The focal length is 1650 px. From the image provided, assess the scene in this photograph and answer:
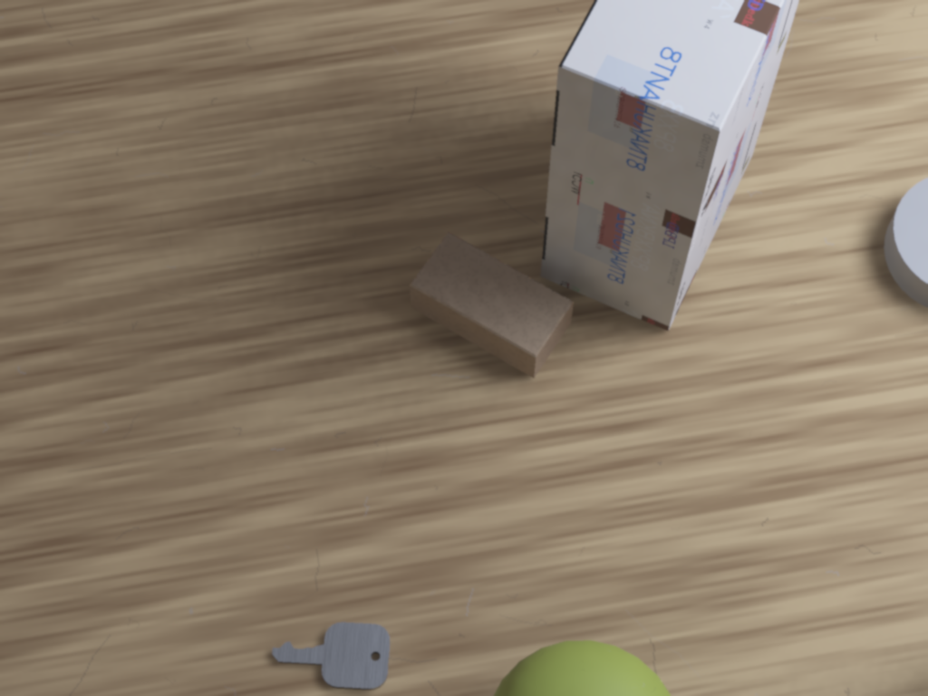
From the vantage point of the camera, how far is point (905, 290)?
757 millimetres

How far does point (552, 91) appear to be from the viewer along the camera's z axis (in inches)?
31.64

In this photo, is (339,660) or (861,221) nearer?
(339,660)

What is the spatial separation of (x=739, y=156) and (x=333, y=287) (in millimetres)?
193

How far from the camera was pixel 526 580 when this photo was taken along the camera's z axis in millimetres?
704

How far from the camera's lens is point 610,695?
2.015 feet

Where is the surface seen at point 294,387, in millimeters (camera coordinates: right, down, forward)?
(-76, 18, 741)

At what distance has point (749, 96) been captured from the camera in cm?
64.7

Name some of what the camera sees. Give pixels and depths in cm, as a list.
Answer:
- key [345, 655]: 68.7 cm

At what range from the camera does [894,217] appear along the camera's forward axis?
753 millimetres

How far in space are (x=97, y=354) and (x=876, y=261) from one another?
0.36 m

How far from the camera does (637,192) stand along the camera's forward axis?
657 millimetres

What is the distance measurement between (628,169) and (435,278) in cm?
12.4

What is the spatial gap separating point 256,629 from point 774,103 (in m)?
0.35

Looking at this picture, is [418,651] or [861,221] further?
[861,221]

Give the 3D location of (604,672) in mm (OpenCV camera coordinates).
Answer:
(53, 122, 621)

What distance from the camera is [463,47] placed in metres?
0.81
